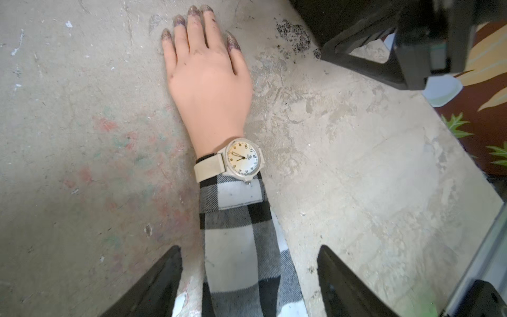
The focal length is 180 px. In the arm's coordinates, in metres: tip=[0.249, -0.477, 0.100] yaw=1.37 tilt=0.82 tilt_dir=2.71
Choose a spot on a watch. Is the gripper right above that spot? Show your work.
Watch: pixel (238, 161)
Where the gripper would land: (240, 246)
Error right in the image ≈ -0.003 m
Error up in the image ≈ 0.059 m
Image right, in the arm's axes = (cos(yaw), sin(yaw)) = (cos(1.37), sin(1.37)) = (0.199, 0.980)
Image up, in the arm's axes = (-sin(yaw), cos(yaw)) = (-0.980, 0.199)
Move = error right × image right + error up × image up = -0.003 × (0.199, 0.980) + 0.059 × (-0.980, 0.199) = (-0.058, 0.009) m
Goal = tip + move = (0.249, -0.477) + (-0.058, 0.009) = (0.191, -0.468) m
Distance to move = √((-0.058)² + 0.009²) = 0.059 m
Lined up (within 0.02 m)? 0.059 ≥ 0.02, so no
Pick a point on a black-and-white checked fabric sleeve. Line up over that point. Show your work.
Black-and-white checked fabric sleeve: pixel (250, 285)
Where the gripper would land: (240, 246)
Error right in the image ≈ 0.009 m
Error up in the image ≈ -0.025 m
Image right, in the arm's axes = (cos(yaw), sin(yaw)) = (cos(1.37), sin(1.37)) = (0.199, 0.980)
Image up, in the arm's axes = (-sin(yaw), cos(yaw)) = (-0.980, 0.199)
Move = error right × image right + error up × image up = 0.009 × (0.199, 0.980) + (-0.025) × (-0.980, 0.199) = (0.026, 0.004) m
Goal = tip + move = (0.249, -0.477) + (0.026, 0.004) = (0.275, -0.473) m
Distance to move = √(0.026² + 0.004²) = 0.026 m
Lined up before the move (within 0.02 m)? 0.026 ≥ 0.02, so no
